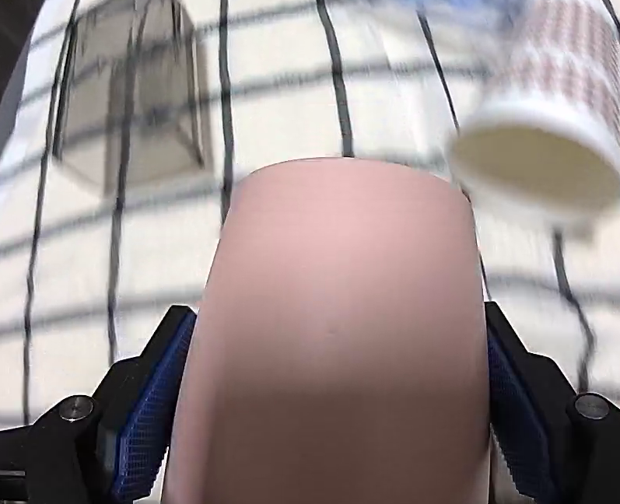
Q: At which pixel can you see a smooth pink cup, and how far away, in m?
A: (326, 378), 0.078 metres
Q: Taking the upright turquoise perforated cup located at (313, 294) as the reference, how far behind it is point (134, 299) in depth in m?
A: not found
